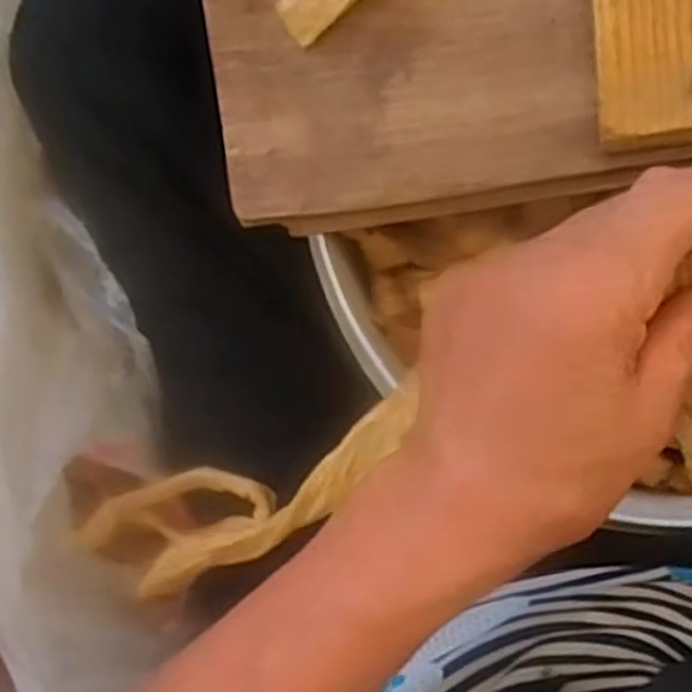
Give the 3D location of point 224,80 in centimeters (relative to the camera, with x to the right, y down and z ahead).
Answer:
(-4.5, -10.1, 37.0)

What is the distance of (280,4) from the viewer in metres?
0.362

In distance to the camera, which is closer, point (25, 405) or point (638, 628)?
point (638, 628)

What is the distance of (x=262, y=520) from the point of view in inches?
15.54

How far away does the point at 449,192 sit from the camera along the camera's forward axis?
1.156ft

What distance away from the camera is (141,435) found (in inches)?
16.45

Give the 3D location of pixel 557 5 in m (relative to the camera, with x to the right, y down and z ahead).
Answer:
(0.078, -0.124, 0.342)

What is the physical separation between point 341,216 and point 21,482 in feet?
0.502

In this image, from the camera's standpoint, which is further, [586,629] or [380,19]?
[380,19]

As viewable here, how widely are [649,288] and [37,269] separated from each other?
0.885 feet

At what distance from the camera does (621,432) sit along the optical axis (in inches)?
9.40

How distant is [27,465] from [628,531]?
23.5 cm

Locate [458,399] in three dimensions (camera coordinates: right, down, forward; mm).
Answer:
(32, 15, 256)

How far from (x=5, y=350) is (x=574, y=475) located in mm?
235

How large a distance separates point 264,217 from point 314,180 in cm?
2.4

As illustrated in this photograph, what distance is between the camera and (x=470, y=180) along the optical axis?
0.350 metres

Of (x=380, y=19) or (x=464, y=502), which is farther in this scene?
(x=380, y=19)

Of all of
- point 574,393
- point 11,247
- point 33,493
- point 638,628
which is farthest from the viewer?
point 11,247

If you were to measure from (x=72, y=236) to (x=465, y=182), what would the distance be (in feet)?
0.571

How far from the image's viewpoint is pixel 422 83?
1.152 ft

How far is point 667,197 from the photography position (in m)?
0.241

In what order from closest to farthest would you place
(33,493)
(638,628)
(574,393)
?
(574,393) → (638,628) → (33,493)

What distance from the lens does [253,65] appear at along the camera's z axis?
0.368m
